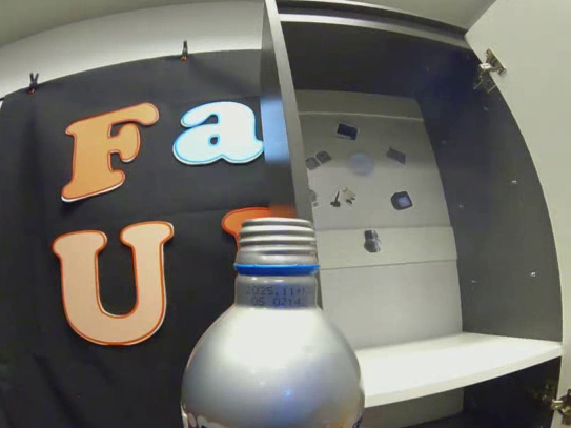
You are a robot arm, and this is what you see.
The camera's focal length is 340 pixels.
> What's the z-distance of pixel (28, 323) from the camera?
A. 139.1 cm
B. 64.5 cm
B
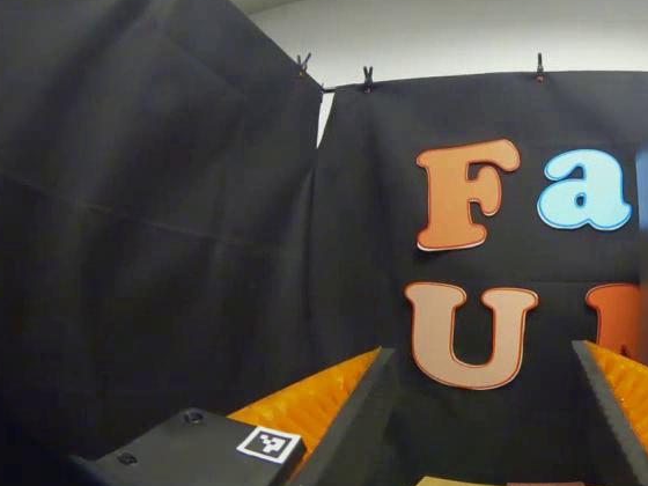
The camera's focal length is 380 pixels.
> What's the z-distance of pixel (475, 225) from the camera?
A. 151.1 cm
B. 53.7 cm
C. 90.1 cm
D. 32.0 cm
C
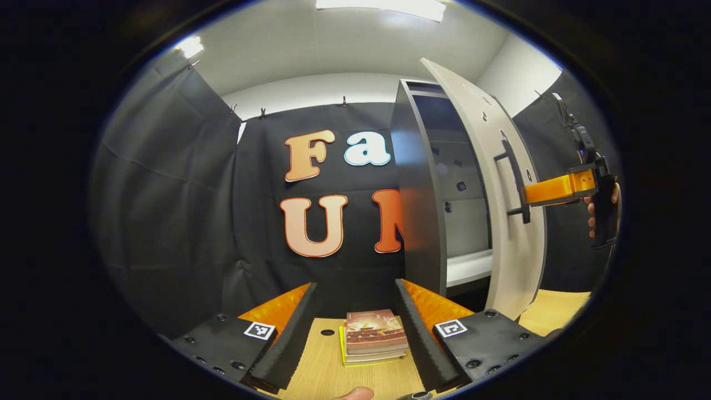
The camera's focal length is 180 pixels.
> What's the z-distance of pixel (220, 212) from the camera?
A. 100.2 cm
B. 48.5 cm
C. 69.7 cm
C
